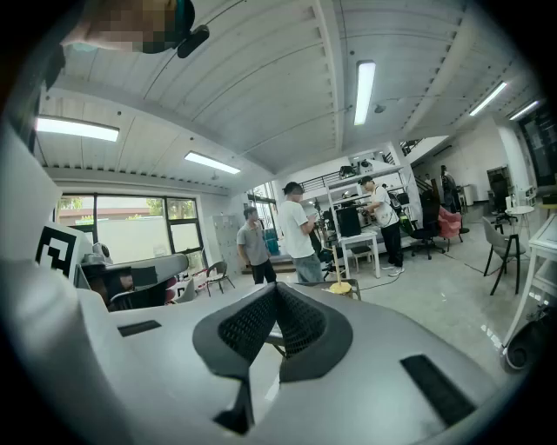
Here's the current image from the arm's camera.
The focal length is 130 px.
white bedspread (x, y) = White bedspread not found
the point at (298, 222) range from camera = 4 ft
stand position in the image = (340, 286)
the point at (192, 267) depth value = 10 ft
